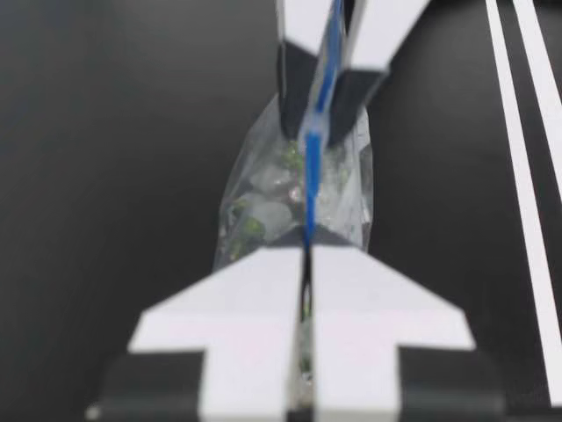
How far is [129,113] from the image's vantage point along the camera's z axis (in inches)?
14.49

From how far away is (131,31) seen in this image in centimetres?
42.6

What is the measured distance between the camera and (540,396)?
27.2cm

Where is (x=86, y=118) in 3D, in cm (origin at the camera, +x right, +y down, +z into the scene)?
(-13.7, -5.8, 36.2)

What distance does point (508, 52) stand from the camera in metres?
0.450

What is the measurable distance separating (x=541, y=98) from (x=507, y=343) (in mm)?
213

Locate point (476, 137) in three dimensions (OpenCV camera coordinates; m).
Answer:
(0.122, -0.048, 0.384)

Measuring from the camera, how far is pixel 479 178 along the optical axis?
1.183ft

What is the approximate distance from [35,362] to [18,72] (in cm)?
21.9

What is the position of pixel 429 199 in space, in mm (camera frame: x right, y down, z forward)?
(81, -5, 345)

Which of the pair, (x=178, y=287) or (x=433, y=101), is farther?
(x=433, y=101)

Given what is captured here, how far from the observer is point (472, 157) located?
0.372 metres

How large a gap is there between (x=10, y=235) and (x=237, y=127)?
0.150m

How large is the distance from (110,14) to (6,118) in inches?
5.09

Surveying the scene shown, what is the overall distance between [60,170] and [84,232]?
0.050 metres

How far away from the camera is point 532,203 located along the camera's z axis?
352 millimetres

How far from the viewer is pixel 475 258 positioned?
1.050 ft

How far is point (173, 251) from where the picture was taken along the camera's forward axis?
0.304 m

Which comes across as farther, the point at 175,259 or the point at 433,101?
the point at 433,101

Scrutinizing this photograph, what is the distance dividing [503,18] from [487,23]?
0.018m

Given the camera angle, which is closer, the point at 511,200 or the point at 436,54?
the point at 511,200
